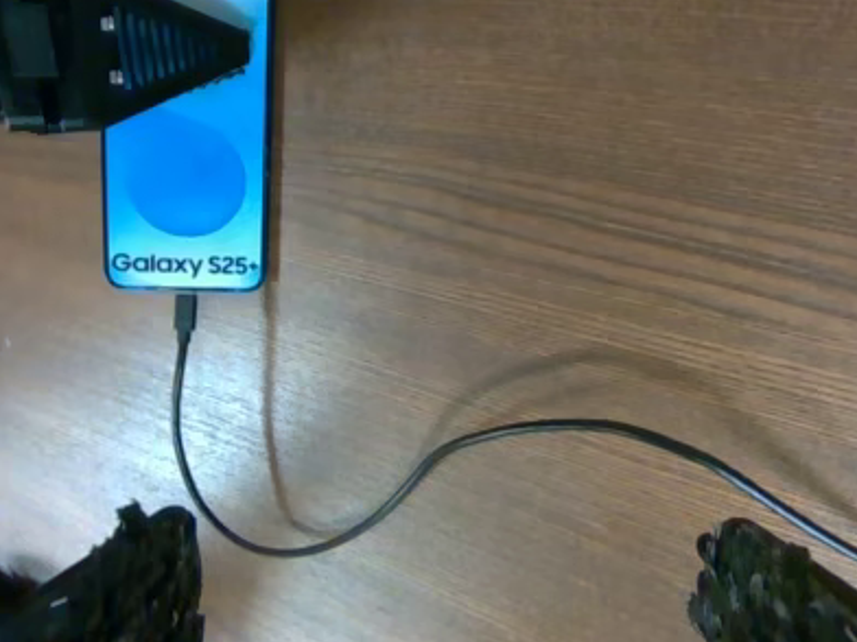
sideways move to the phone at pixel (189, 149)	left by 5.3 in
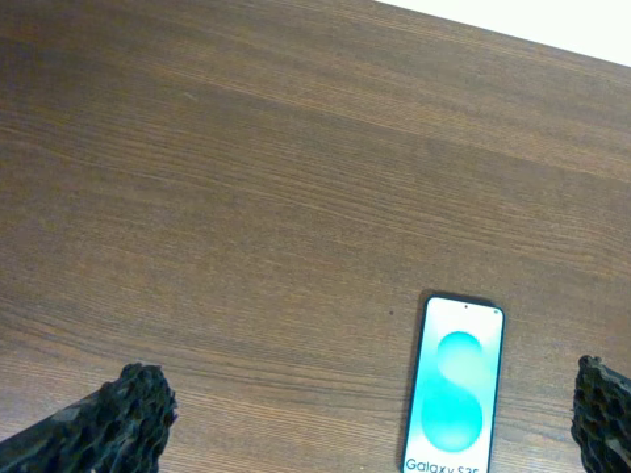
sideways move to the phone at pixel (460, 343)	right by 3.1 in
